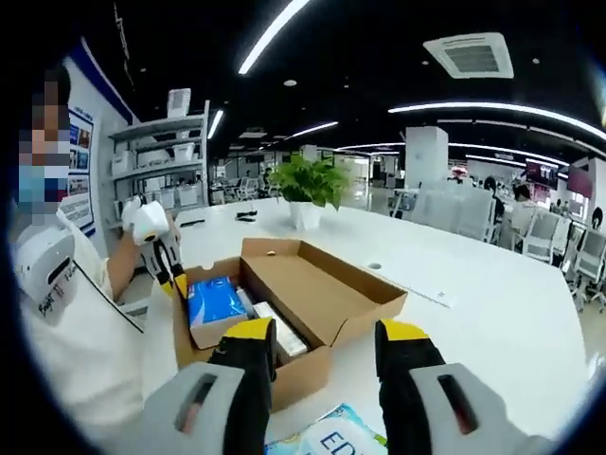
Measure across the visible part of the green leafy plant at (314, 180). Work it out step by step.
Physical size ≈ 35.4 cm
Endpoints: (271, 174), (348, 186)
Size in the image = √((348 - 271)² + (186 - 174)²) = 78 px
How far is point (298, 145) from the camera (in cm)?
543.3
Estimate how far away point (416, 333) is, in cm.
8.3
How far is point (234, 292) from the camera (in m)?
0.334
